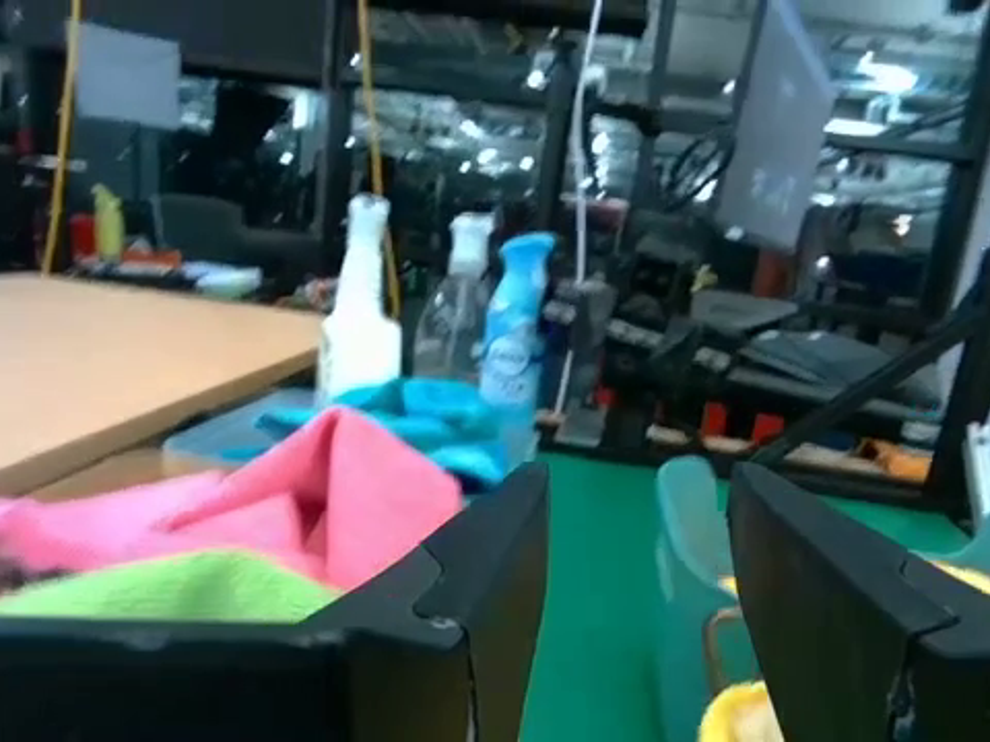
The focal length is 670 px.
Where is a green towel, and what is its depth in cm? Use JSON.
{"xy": [207, 586], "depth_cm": 16.8}
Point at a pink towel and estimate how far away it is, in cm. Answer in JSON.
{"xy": [335, 503], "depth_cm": 35.1}
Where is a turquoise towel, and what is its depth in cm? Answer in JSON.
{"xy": [436, 413], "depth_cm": 50.2}
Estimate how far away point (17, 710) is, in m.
0.04
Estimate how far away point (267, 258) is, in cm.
237.0
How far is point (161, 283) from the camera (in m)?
2.10
